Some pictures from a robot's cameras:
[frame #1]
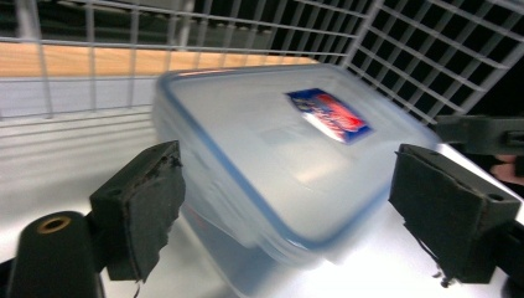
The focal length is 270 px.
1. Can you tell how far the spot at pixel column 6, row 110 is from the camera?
About 18.6cm.
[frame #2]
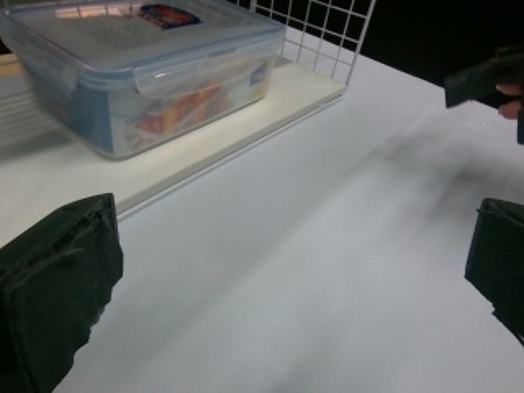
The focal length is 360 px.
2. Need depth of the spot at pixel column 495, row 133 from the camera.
About 41.5cm.
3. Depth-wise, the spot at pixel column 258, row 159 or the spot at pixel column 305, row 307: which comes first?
The spot at pixel column 305, row 307.
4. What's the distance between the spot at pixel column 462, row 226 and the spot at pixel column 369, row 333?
About 13.7cm.
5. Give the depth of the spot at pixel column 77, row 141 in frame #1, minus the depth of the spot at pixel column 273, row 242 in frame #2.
-5.0cm.
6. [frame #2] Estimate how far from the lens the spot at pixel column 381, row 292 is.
About 21.6cm.
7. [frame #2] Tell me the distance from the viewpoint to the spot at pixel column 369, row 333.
About 19.4cm.
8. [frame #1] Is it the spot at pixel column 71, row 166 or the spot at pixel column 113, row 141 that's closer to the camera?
The spot at pixel column 71, row 166.
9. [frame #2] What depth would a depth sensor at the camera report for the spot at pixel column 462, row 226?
About 27.6cm.
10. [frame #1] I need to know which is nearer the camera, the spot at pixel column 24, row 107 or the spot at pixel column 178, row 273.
The spot at pixel column 178, row 273.
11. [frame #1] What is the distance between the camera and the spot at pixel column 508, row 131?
About 17.0cm.
